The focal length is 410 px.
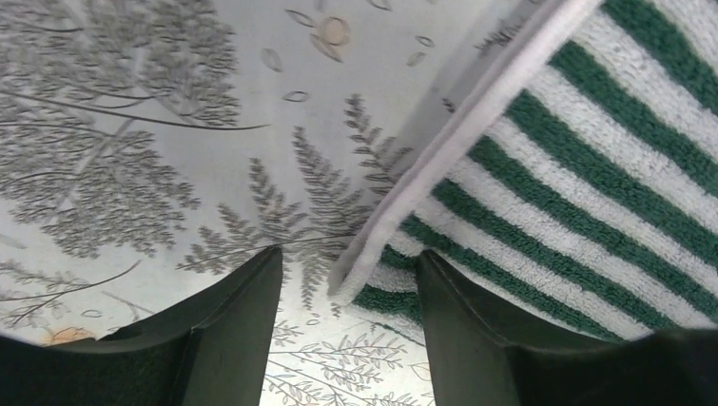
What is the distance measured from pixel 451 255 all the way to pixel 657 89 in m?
0.084

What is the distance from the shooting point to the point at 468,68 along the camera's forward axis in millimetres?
122

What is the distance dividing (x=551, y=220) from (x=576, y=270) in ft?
0.091

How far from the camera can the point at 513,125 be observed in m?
0.128

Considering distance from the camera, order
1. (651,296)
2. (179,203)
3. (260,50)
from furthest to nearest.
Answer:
(651,296)
(179,203)
(260,50)

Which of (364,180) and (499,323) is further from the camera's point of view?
(364,180)

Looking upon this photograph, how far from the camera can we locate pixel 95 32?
10.8 centimetres

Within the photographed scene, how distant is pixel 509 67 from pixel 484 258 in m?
0.070

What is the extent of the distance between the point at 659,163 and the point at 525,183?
0.046 m

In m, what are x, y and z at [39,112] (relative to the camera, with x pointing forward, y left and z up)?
(0.117, 0.093, 0.026)

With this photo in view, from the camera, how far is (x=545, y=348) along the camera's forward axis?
0.209 feet

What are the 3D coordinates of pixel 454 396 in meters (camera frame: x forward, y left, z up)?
(0.095, -0.022, -0.045)

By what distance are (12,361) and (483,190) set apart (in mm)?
128

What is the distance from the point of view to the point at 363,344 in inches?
7.14

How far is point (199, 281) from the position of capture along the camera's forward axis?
0.155 meters

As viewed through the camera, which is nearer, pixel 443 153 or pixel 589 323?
pixel 443 153

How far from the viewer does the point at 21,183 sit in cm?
12.8

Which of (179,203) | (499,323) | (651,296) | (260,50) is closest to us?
(499,323)

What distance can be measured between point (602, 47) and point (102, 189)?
16.0 centimetres

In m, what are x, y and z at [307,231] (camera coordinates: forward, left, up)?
(0.147, 0.019, -0.010)

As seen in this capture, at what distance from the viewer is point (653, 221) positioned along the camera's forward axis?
14.9cm

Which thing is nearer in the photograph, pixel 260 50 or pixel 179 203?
pixel 260 50

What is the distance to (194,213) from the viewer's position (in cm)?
14.0
